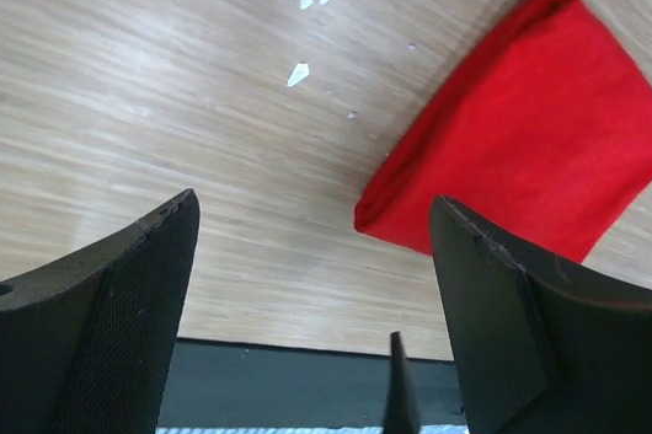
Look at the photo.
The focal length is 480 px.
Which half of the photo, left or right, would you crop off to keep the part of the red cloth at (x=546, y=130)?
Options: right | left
left
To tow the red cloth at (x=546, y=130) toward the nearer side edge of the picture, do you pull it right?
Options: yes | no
yes
